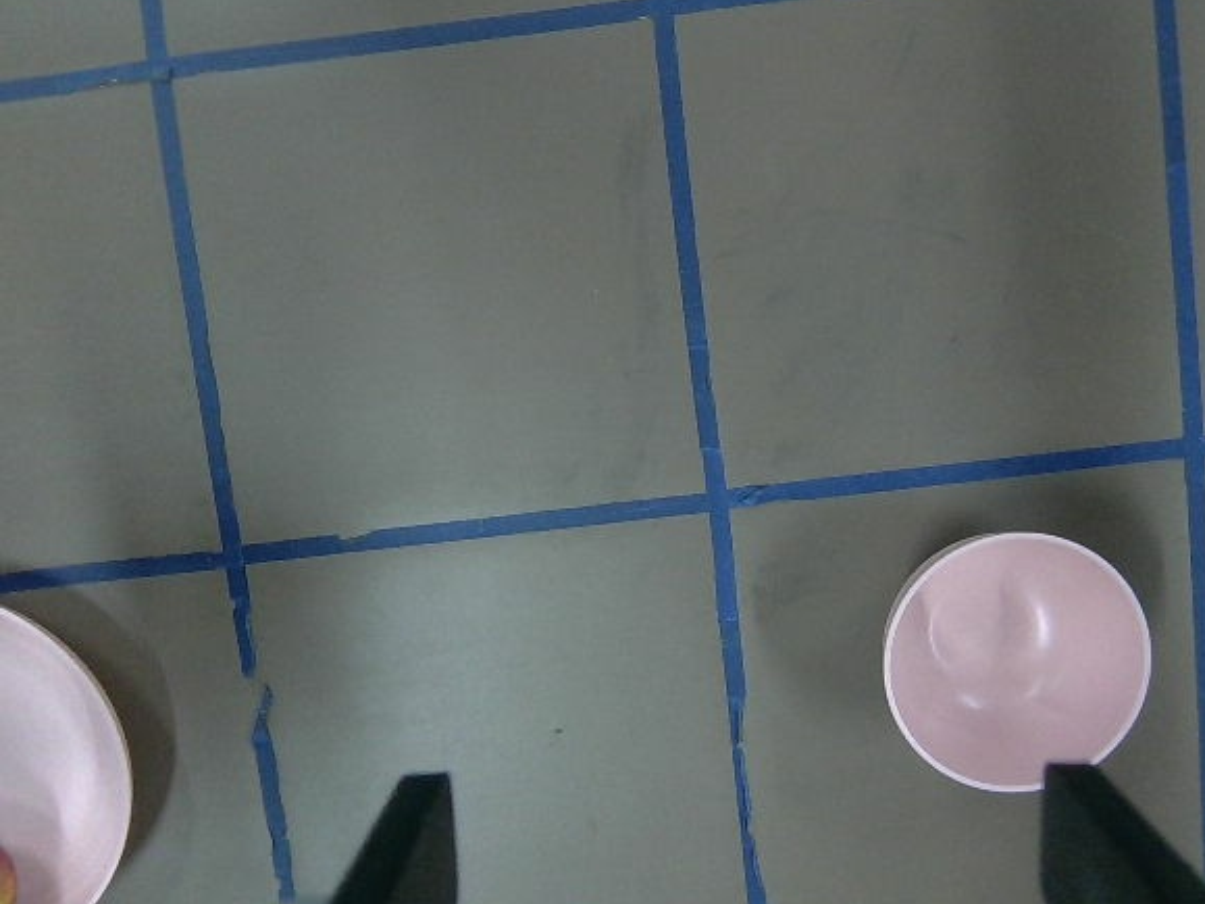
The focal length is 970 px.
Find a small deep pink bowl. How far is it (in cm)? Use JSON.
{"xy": [1014, 642], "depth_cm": 47.9}
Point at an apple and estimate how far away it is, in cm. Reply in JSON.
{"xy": [7, 865], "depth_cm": 48.4}
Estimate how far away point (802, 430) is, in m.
0.47
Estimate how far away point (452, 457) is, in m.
0.48
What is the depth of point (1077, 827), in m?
0.13
